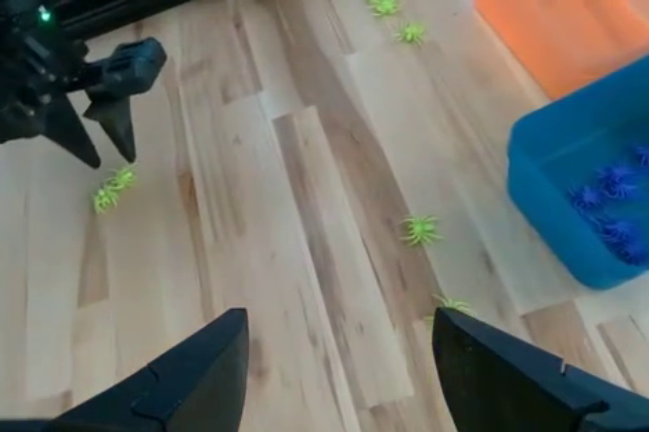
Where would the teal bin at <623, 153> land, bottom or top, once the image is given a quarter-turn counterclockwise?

Top

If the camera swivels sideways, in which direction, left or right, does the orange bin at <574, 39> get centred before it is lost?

Right

